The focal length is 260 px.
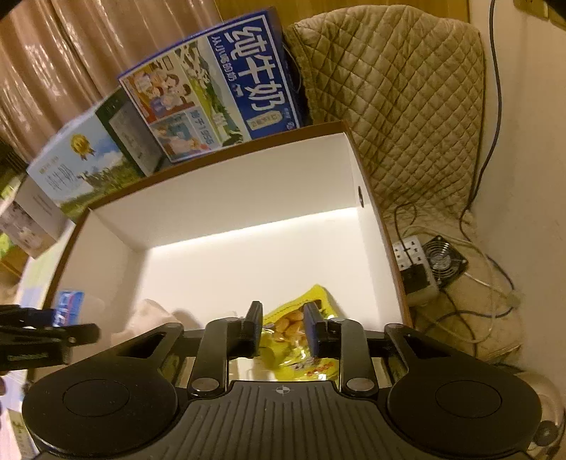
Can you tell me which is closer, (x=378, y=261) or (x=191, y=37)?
(x=378, y=261)

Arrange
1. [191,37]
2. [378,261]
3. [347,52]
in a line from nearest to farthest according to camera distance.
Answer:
1. [378,261]
2. [191,37]
3. [347,52]

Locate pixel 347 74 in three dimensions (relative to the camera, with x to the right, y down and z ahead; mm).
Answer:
(114, -298, 383)

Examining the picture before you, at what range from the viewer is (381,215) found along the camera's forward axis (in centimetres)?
15.8

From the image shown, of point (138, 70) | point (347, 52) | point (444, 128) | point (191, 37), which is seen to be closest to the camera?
point (191, 37)

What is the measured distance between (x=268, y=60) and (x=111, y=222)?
0.322 m

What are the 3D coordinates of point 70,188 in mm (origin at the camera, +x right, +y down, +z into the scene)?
(-459, -122, 430)

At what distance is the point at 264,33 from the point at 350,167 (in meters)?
0.234

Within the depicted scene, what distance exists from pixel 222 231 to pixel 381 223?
0.751ft

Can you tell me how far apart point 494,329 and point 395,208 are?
0.382 meters

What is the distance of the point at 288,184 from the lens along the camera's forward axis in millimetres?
275

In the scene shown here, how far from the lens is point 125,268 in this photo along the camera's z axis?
34.9cm

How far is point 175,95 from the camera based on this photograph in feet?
1.202

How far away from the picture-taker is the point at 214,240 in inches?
13.31

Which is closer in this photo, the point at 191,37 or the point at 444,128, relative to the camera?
the point at 191,37

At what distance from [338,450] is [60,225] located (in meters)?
0.790

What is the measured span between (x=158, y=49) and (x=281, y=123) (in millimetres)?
1151

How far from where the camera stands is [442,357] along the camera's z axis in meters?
0.061

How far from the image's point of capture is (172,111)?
394 millimetres

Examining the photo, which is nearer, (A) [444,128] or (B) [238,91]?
(B) [238,91]

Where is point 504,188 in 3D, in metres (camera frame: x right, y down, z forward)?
(0.508, -0.129, 0.436)

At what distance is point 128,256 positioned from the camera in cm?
36.0

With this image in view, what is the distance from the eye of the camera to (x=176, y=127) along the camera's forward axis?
0.421m
